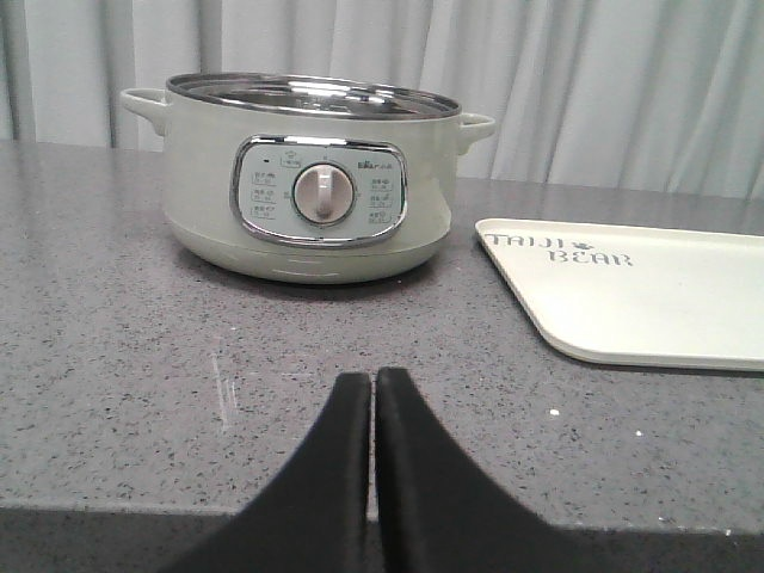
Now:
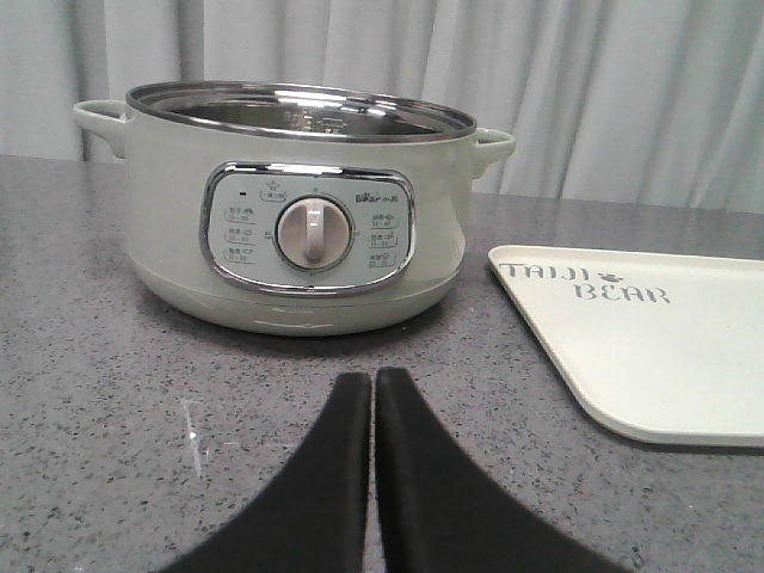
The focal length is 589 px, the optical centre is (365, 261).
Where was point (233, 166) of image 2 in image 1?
[257, 139]
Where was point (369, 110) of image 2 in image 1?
[370, 98]
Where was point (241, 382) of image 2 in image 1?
[264, 317]
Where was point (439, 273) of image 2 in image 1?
[429, 232]
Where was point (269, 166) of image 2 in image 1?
[287, 138]
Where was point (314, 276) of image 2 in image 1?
[324, 229]
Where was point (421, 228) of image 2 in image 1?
[413, 192]
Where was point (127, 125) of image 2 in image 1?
[167, 108]
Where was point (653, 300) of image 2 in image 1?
[618, 263]
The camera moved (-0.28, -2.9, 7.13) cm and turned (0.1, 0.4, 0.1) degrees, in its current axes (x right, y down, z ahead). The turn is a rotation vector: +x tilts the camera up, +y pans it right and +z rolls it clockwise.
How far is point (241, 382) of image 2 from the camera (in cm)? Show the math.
Same point in image 1: (264, 317)
Lens distortion: small
With the camera's turn undone = (264, 317) rotated by (-0.1, -0.4, -0.1) degrees = (260, 318)
Parallax in y = 318 - 382 = -64 px
Pixels from centre = 318 - 261 = 57 px
Depth = (focal length * move down - pixels from centre * move ahead) / parallax = (589 * (-2.9) - 57 * 7.13) / (-64) = (-1708.1 - 406.41) / (-64) = -2114.51 / (-64) = 33.0 cm
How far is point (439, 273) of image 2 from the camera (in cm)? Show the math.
Same point in image 1: (429, 232)
Lens distortion: small
With the camera's turn undone = (429, 232) rotated by (-0.1, -0.4, -0.1) degrees = (425, 233)
Parallax in y = 233 - 273 = -40 px
Pixels from centre = 233 - 261 = -28 px
Depth = (focal length * move down - pixels from centre * move ahead) / parallax = (589 * (-2.9) - (-28) * 7.13) / (-40) = (-1708.1 - (-199.64)) / (-40) = -1508.46 / (-40) = 37.7 cm
